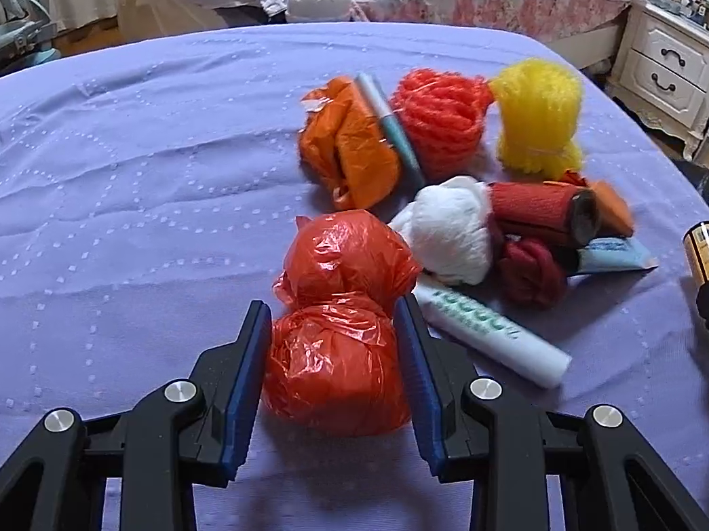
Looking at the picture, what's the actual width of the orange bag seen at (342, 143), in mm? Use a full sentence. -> The real-world width of the orange bag seen at (342, 143) is close to 37mm.
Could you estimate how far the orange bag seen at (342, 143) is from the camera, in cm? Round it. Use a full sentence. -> The orange bag seen at (342, 143) appears at a camera distance of 19cm.
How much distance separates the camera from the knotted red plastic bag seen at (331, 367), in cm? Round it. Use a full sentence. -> The camera is separated from the knotted red plastic bag seen at (331, 367) by 10cm.
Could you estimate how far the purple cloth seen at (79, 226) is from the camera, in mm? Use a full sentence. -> The distance between the lens and the purple cloth seen at (79, 226) is 191mm.
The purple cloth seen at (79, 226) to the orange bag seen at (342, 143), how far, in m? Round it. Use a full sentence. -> A straight line from the purple cloth seen at (79, 226) to the orange bag seen at (342, 143) would be 0.14m long.
